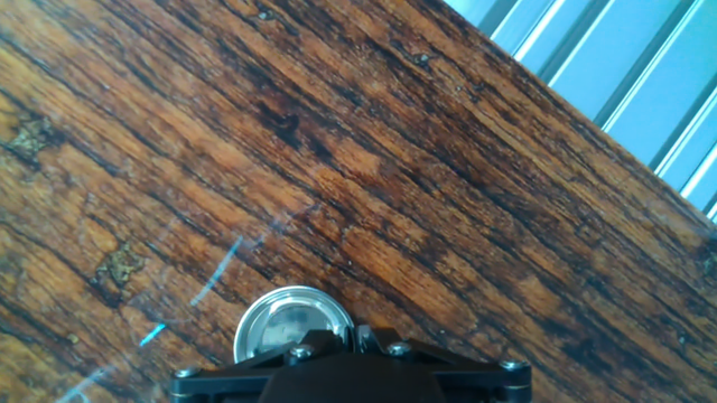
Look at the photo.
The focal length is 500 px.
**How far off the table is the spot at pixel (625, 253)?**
Its height is 0 mm.

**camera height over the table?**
It's 276 mm up.

